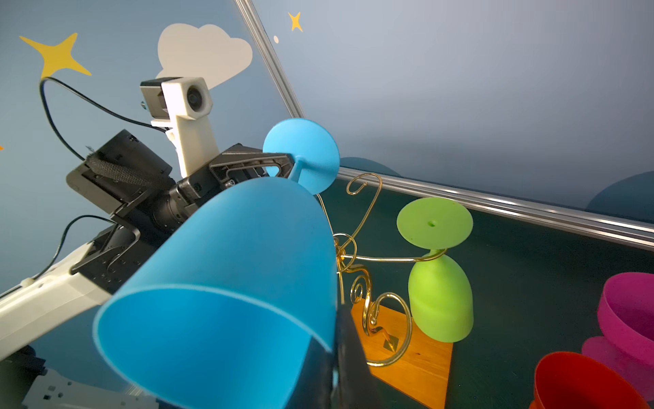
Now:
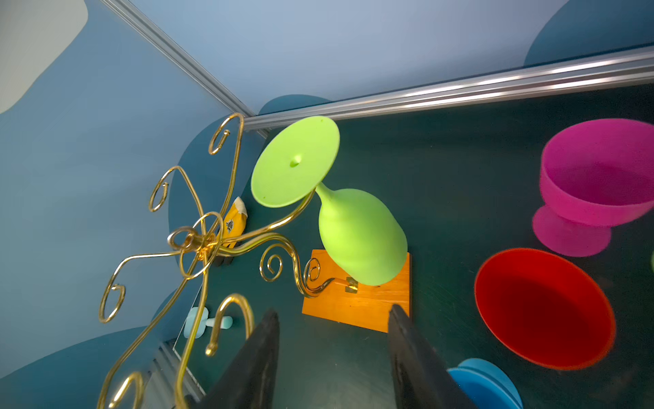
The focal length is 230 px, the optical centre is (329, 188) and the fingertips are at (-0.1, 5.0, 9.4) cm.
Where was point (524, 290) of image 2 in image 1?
[577, 403]
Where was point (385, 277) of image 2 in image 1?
[453, 338]
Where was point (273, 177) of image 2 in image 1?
[415, 227]
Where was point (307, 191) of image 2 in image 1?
[443, 247]
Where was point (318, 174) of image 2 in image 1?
[455, 240]
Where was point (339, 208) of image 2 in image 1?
[439, 265]
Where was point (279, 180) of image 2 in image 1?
[421, 231]
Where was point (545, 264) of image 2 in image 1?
[606, 381]
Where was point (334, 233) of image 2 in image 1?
[430, 282]
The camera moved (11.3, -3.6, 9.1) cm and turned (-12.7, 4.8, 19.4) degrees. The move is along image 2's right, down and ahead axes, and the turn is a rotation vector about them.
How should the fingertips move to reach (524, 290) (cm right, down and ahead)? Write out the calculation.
In image 1: (577, 403)
Lens distortion: small, but non-square pixels can throw off triangulation
Depth by eye ≈ 24.7 cm
Right of the camera ≈ 21.0 cm
Down from the camera ≈ 10.4 cm
Offset = (right, down, depth) - fingertips = (21.0, 10.4, 24.7) - (-0.1, 5.0, 9.4) = (21.1, 5.4, 15.3) cm
Between the fingers? no
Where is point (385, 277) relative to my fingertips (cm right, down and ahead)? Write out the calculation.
In image 1: (453, 338)
Lens distortion: small
Without the rotation = (453, 338) rotated by (12.7, -4.8, -19.4) degrees = (449, 231)
Disparity in x = 449 - 385 = 64 px
Pixels from centre = 449 - 329 = 120 px
Depth = (focal length * move right - pixels from centre * move ahead) / disparity = (230 * 11.3 - 120 * 9.1) / 64 = (2599 - 1092) / 64 = 1507 / 64 = 23.5 cm
Right of the camera ≈ 5.8 cm
Down from the camera ≈ 8.7 cm
Offset = (right, down, depth) - fingertips = (5.8, 8.7, 23.5) - (-0.1, 5.0, 9.4) = (5.9, 3.7, 14.1) cm
Between the fingers? no
